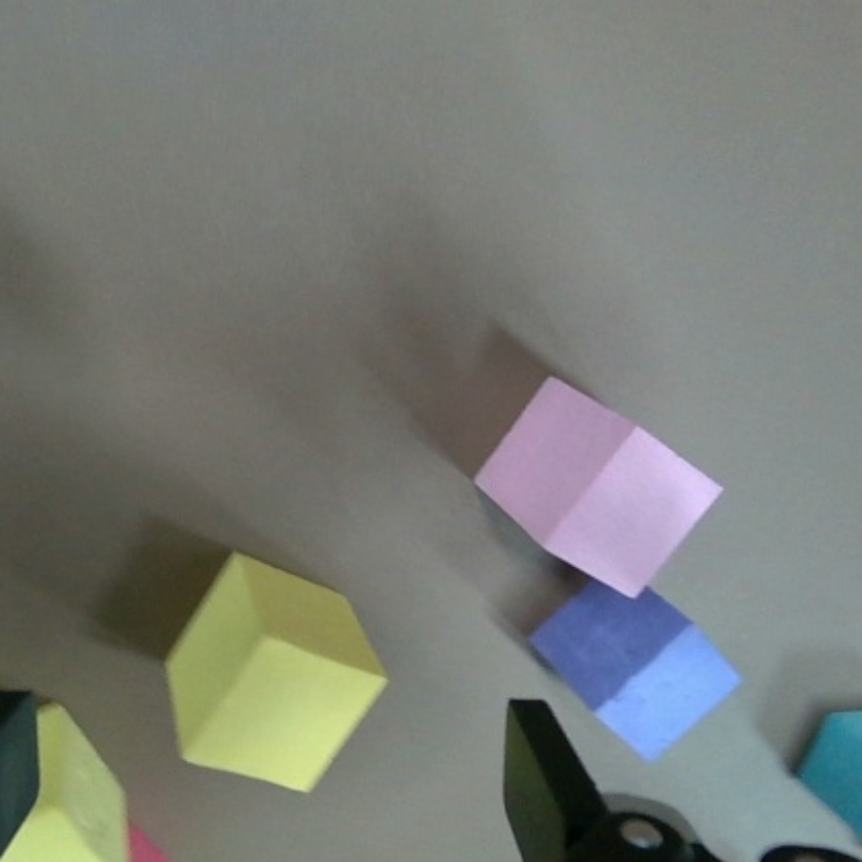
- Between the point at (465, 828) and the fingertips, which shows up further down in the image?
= the point at (465, 828)
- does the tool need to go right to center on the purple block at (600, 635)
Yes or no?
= yes
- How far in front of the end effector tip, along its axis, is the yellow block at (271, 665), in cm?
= 13.2
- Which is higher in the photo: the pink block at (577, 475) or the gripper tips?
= the pink block at (577, 475)
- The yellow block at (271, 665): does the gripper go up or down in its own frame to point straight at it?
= down
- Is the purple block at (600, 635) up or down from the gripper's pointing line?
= down
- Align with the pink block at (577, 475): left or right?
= right
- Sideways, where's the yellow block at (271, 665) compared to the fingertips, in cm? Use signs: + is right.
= -0.9
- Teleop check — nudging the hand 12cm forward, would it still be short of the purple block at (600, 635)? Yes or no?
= yes
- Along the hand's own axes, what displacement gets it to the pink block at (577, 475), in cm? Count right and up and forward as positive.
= 11.1, 3.4, 15.3
